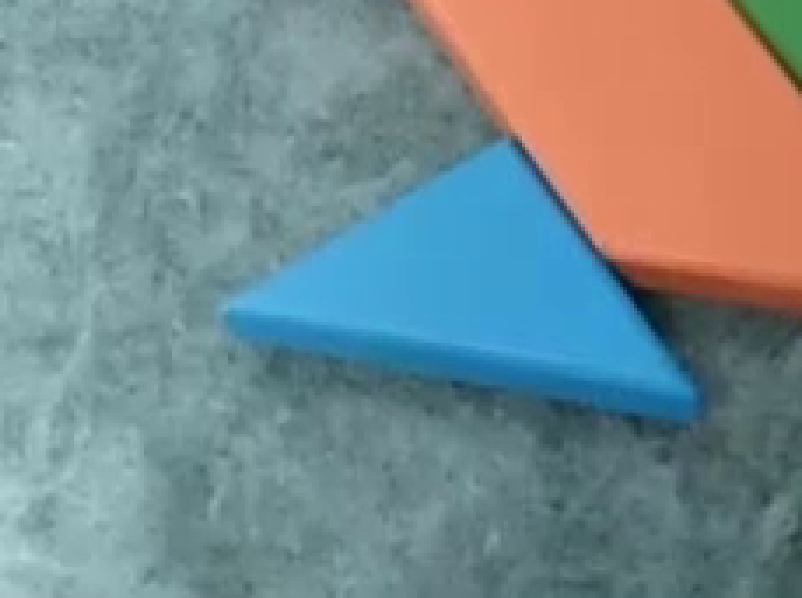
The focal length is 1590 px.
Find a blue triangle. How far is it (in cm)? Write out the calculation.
Pixel: (471, 295)
Opposite edges: (458, 383), (502, 142)
Size in pixels = sqrt((502 - 458)^2 + (383 - 142)^2) = 245 px
Physical size ≈ 2.2 cm
Depth = focal length * physical size / size in pixels = 1590 * 2.2 / 245 = 14.3 cm
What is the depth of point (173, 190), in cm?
15.1
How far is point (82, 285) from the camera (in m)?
0.148
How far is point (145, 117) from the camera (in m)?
0.152
